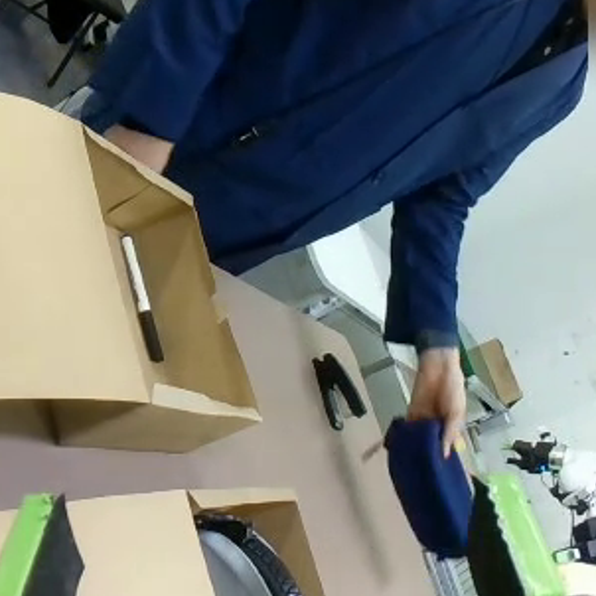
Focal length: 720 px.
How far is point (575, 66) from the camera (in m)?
0.82
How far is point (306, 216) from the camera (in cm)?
92.2
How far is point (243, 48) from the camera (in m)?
0.79
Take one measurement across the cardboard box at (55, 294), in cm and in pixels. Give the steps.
Real size ≈ 23.5 cm
Edge pixels: (55, 111), (55, 419)
Apparent size = 419 − 111 = 308 px
